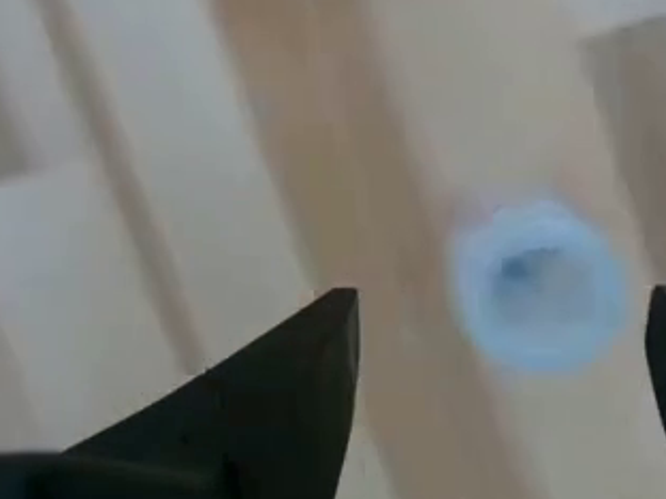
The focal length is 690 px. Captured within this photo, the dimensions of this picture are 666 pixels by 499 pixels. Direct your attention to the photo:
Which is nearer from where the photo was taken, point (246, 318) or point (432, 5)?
point (432, 5)

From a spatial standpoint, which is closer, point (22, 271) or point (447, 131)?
point (447, 131)

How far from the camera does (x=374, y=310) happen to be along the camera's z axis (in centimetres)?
19.7

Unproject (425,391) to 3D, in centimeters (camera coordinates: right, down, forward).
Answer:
(2.7, 4.1, 20.1)

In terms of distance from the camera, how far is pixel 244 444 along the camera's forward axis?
0.065 metres

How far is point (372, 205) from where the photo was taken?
19.1cm

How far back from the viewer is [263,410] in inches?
2.76

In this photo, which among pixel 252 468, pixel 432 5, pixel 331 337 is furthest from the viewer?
pixel 432 5

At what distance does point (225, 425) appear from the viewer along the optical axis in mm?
68

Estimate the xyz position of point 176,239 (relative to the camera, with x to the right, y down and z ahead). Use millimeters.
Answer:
(-42, -3, 200)

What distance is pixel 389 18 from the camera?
0.588ft

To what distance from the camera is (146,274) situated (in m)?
0.203

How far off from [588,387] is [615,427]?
15 millimetres

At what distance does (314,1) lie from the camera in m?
0.181

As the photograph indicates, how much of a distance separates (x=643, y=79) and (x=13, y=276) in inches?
7.13

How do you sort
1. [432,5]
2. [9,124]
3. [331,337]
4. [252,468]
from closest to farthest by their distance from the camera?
1. [252,468]
2. [331,337]
3. [432,5]
4. [9,124]

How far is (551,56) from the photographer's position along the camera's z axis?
0.176 meters

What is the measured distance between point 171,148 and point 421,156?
67 millimetres

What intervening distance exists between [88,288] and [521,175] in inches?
4.88

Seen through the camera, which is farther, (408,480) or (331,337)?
(408,480)

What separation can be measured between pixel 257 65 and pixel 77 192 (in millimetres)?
60

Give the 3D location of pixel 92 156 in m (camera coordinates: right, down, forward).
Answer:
(-0.064, -0.025, 0.197)
